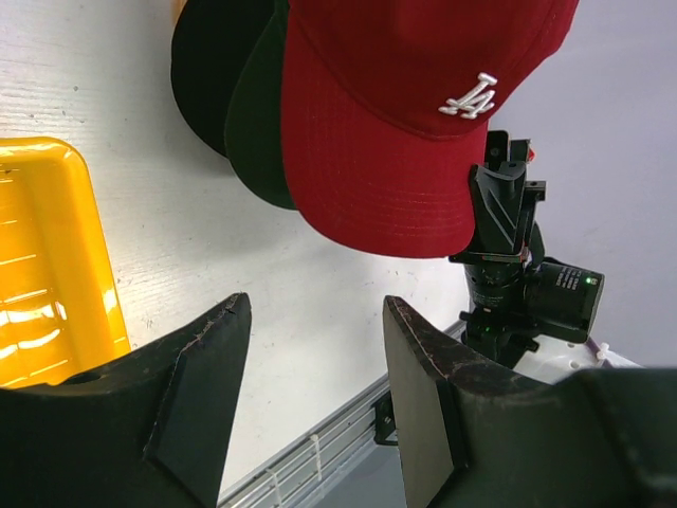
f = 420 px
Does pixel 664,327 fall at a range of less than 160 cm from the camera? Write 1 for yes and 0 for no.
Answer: 1
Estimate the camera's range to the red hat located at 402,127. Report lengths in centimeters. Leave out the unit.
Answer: 23.9
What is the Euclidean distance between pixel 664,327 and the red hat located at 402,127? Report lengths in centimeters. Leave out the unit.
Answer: 72.2
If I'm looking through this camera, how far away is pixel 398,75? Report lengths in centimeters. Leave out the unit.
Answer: 21.6
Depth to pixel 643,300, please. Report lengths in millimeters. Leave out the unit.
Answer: 706
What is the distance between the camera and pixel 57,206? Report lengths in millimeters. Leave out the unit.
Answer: 244
